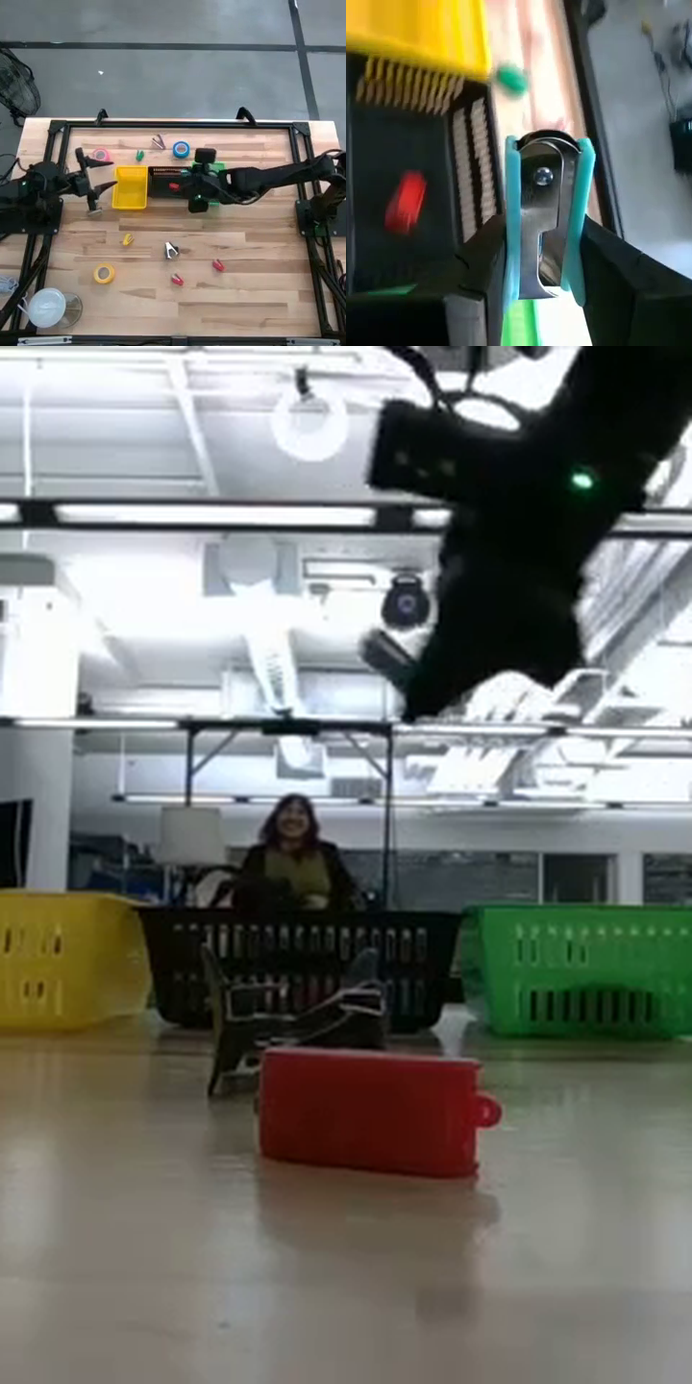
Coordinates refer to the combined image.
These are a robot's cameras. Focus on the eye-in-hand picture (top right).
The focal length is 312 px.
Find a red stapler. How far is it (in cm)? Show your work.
Location: (405, 204)
Opposite edges: (392, 197), (422, 207)
Apparent size = sqrt((422 - 392)**2 + (207 - 197)**2) = 32 px
Physical size ~ 2.2 cm
Depth = focal length * physical size / apparent size = 312 * 2.2 / 32 = 21.5 cm
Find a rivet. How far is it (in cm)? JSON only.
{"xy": [543, 178], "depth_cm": 8.8}
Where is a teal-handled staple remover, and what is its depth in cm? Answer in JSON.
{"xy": [542, 216], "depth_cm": 9.2}
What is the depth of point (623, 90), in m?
2.38
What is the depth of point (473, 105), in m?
0.26
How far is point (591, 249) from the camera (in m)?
0.08
